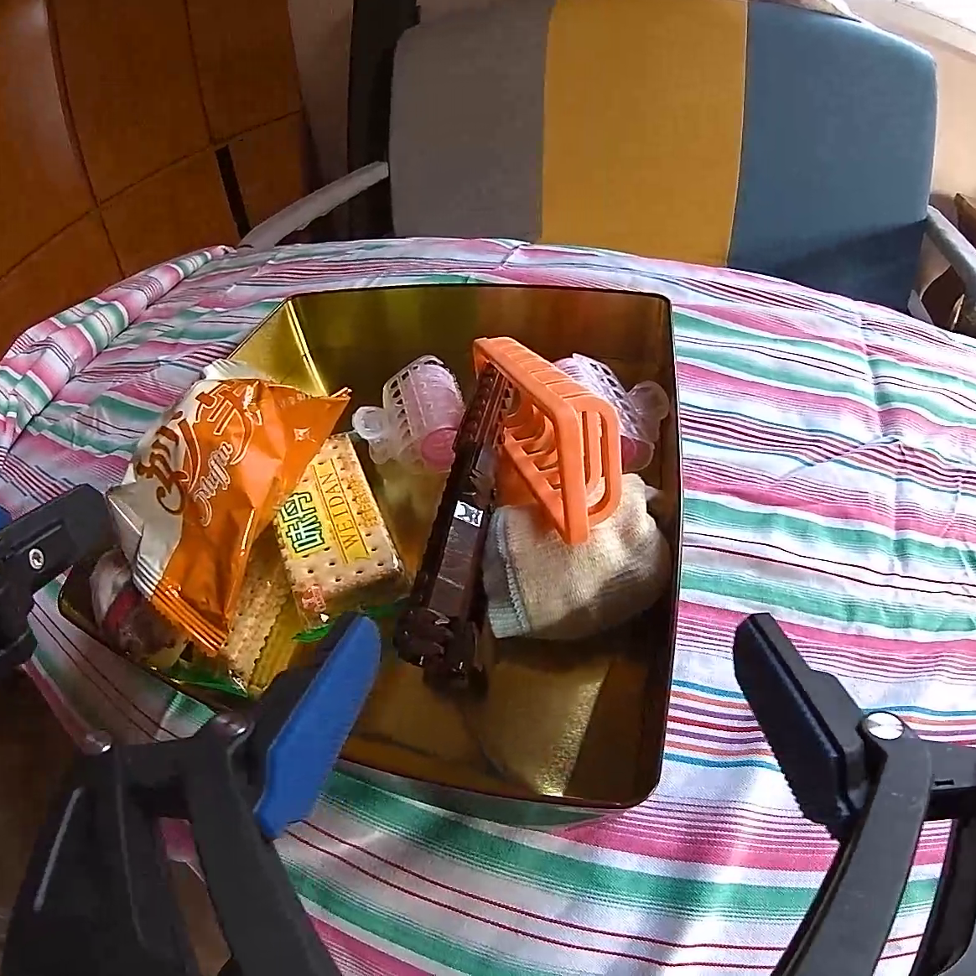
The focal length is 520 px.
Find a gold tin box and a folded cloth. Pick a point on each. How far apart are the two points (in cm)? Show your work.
Gold tin box: pixel (660, 557), depth ~ 18.0 cm
Folded cloth: pixel (580, 566), depth ~ 17.4 cm
Gap across the image ~ 2.9 cm
Depth gap = 18.0 - 17.4 = 0.6 cm
Total distance = sqrt(gap across the image**2 + depth gap**2) = sqrt(2.9**2 + 0.6**2) = 3.0 cm
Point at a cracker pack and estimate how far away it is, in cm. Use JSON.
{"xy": [333, 522], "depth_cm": 20.1}
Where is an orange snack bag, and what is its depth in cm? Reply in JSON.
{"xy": [220, 490], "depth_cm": 15.7}
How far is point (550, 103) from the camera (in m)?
0.792
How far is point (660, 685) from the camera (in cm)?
16.2
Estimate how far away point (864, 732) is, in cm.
6.2
